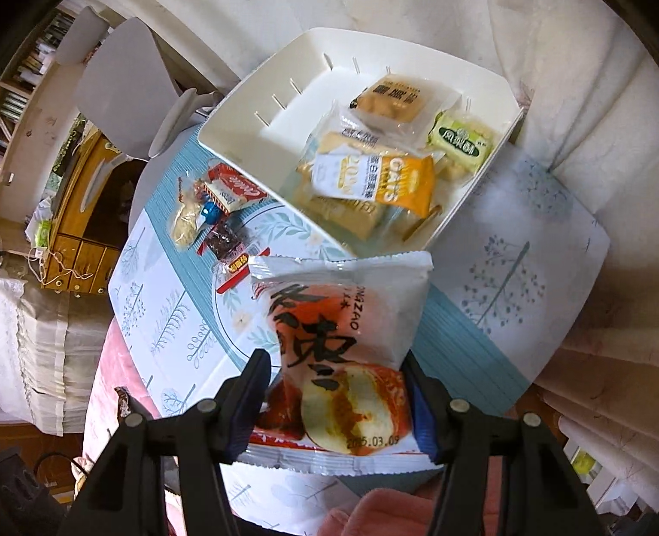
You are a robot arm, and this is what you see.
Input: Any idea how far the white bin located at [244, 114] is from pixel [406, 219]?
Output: ~26.7 cm
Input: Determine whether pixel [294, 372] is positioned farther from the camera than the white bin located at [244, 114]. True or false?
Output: false
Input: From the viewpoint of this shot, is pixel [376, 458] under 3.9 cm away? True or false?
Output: false
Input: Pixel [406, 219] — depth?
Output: 24.1 cm from the camera.
